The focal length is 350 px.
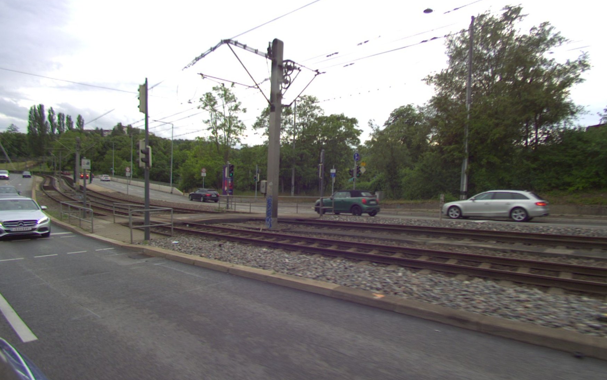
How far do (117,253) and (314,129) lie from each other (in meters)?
41.3

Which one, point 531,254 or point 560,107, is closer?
point 531,254

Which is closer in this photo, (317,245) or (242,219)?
(317,245)

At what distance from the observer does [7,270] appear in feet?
24.6

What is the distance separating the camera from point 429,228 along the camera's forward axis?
12111 mm

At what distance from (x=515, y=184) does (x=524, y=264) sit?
16.2m

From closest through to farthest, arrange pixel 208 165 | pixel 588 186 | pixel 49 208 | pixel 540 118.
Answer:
1. pixel 588 186
2. pixel 540 118
3. pixel 49 208
4. pixel 208 165

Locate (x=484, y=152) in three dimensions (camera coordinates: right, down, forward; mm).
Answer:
(11399, -2272, 22013)

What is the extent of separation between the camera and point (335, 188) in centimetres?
5675

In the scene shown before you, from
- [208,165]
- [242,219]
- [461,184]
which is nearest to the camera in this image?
[242,219]

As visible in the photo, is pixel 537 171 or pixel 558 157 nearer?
pixel 558 157

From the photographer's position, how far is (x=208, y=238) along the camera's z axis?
1168 centimetres

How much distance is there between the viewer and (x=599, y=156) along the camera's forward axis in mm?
19174

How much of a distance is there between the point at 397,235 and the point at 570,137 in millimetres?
15522

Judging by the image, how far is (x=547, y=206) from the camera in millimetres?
14930

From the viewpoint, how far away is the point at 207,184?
167 feet

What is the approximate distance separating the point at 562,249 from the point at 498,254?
5.70ft

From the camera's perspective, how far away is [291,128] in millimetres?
49751

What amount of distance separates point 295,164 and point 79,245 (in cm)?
3872

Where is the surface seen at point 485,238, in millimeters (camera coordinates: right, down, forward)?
(4964, 1281, 9491)

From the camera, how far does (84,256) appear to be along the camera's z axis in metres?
9.28

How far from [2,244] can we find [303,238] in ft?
33.7

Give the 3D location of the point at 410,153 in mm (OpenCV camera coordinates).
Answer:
(8260, -2727, 26979)
